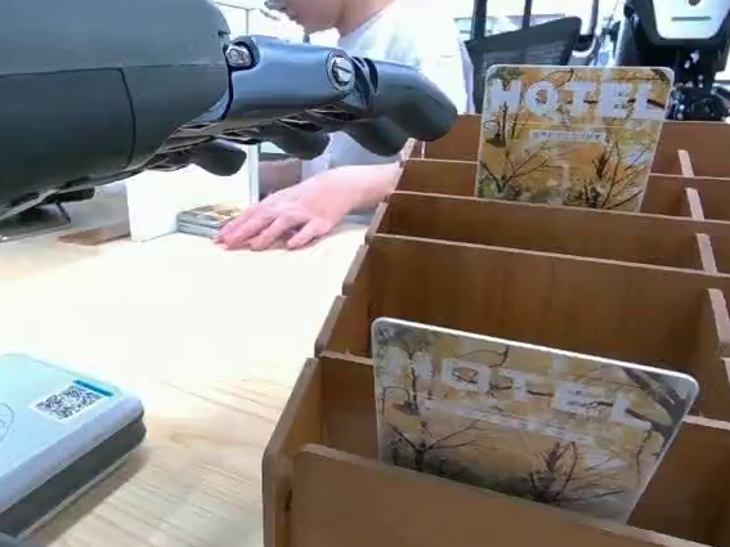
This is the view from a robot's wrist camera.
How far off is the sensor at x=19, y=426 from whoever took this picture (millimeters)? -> around 178 mm
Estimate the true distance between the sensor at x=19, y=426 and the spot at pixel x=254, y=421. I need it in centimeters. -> around 9.5 cm
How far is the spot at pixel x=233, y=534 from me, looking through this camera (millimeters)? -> around 178 mm
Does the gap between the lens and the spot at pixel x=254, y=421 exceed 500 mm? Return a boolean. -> false
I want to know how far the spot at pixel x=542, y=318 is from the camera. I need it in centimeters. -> around 16.4 cm
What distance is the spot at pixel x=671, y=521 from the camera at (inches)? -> around 4.9 in
